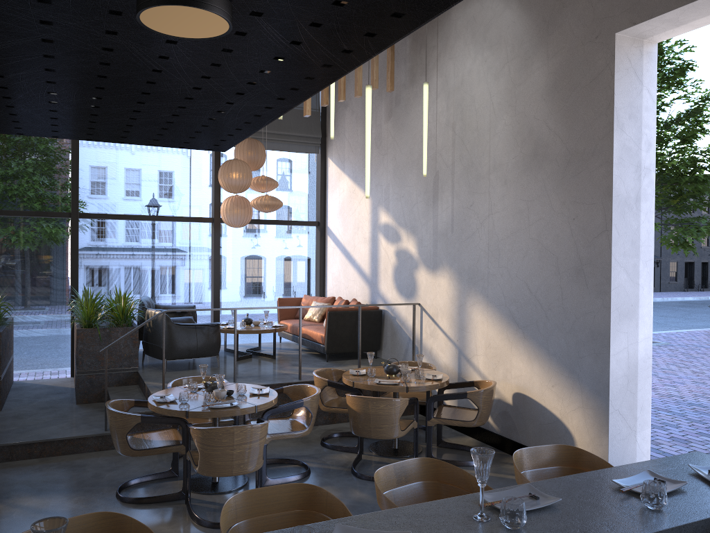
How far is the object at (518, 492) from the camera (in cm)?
217.5
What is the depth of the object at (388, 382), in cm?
592.9
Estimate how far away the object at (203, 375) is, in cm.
554.4
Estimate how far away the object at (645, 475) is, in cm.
233.8
